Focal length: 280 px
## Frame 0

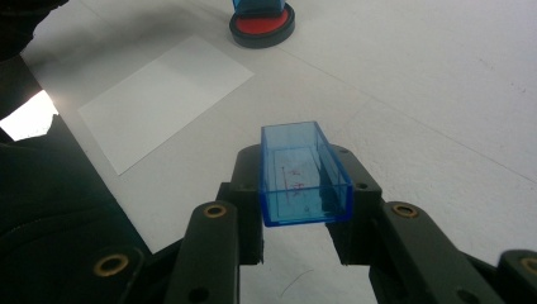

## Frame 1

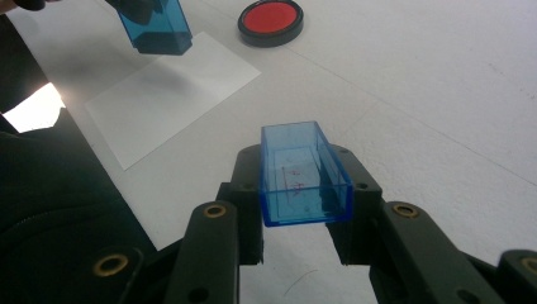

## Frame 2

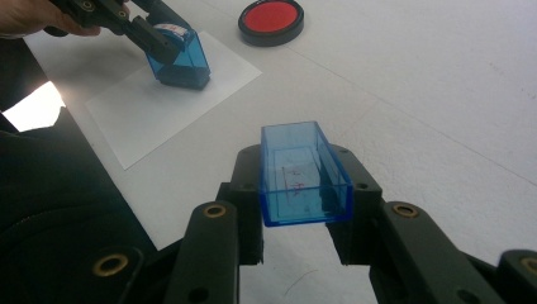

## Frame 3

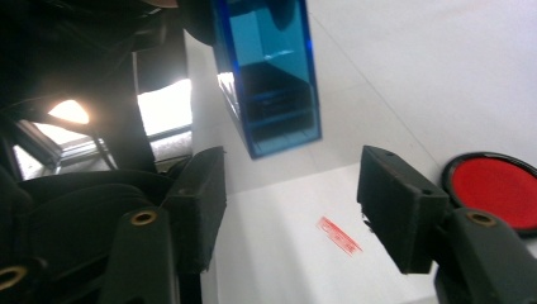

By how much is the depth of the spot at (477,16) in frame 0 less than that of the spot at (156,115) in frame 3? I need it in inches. 42.3 in
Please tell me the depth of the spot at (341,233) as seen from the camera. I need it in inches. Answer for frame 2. 3.3 in
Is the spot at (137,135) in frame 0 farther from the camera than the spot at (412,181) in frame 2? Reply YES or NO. YES
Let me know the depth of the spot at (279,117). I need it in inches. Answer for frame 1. 9.0 in
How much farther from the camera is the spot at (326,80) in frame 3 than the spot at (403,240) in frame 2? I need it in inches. 9.8 in
